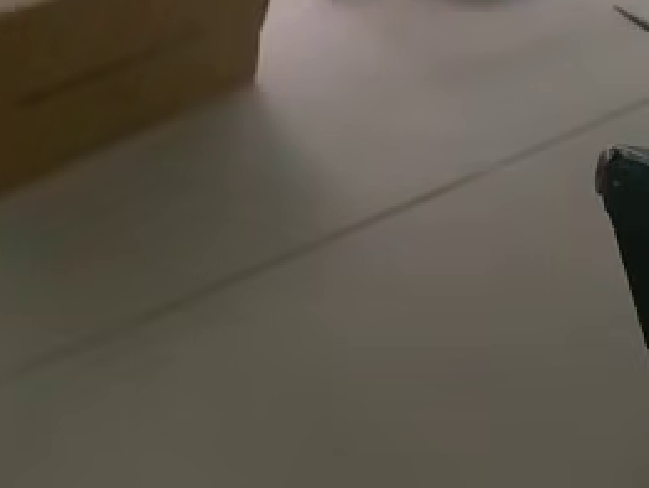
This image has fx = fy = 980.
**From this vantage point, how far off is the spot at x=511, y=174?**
Approximately 17.9 in.

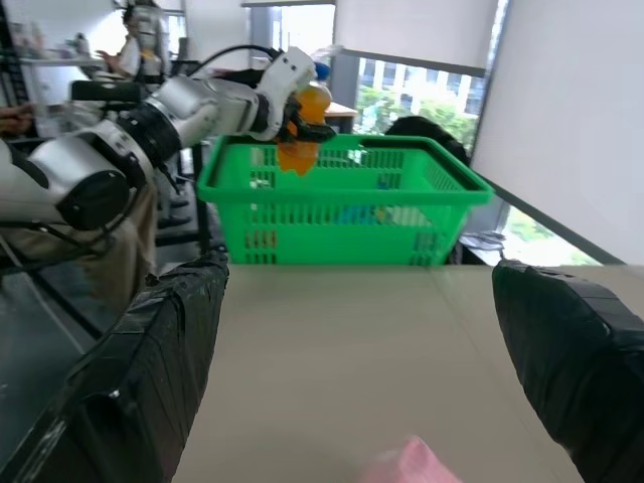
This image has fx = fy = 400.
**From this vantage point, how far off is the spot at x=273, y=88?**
Approximately 18.7 in.

